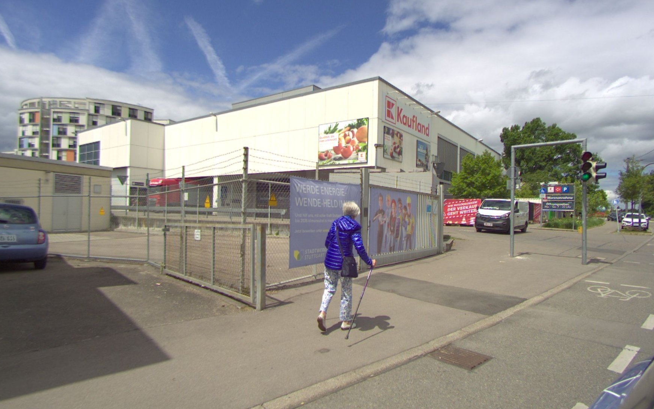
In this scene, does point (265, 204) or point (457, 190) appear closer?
point (265, 204)

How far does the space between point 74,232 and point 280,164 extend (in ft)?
60.5

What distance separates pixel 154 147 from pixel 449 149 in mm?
36808

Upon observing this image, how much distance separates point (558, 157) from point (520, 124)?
325 inches

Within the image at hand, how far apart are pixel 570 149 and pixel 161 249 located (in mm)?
69724

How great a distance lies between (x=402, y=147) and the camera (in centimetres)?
3345

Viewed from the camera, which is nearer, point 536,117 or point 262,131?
point 262,131

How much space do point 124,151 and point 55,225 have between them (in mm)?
26970

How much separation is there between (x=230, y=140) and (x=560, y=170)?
53.2 metres

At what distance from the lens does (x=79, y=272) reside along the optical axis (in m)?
8.31

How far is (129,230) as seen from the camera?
23.7m

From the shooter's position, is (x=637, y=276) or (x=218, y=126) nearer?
(x=637, y=276)

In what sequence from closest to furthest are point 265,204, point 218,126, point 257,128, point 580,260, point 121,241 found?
1. point 265,204
2. point 580,260
3. point 121,241
4. point 257,128
5. point 218,126

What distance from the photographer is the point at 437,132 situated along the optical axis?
40.6 m

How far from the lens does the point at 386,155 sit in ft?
102

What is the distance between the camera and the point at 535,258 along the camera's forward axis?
38.7 ft

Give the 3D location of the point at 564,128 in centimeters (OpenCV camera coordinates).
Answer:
(4210, -1295, 6750)

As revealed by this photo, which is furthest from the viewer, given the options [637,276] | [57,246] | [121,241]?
[121,241]

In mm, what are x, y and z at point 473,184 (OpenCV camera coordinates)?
(13620, -1782, 35222)

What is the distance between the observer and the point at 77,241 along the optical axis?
57.0ft

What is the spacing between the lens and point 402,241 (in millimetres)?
10738

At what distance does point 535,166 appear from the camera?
66.7 metres

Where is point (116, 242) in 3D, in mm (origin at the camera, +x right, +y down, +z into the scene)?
(-9659, 1681, 16791)
